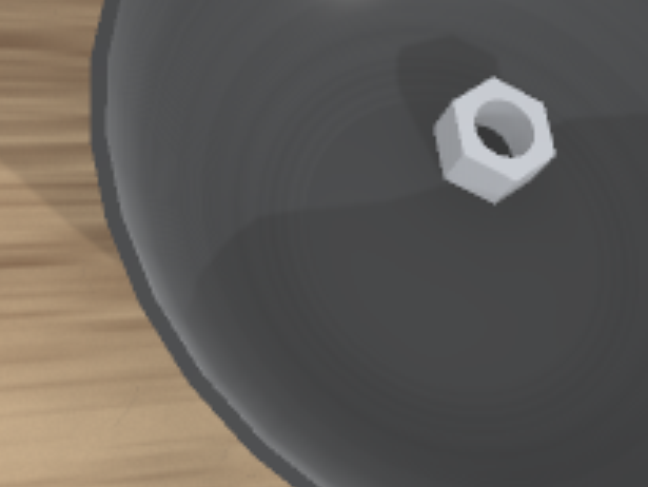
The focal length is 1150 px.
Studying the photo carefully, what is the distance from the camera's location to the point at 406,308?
0.275 meters

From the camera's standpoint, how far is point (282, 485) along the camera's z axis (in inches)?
9.98

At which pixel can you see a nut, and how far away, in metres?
(510, 124), 0.297 metres

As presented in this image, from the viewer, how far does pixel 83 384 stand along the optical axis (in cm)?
25.0

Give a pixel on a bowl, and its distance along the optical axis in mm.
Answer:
(554, 314), 286 mm

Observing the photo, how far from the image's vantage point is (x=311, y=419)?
24.2cm

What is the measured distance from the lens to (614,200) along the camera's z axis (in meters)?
0.303

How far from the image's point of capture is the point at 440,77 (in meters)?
0.303

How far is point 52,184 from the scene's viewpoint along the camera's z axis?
0.267m
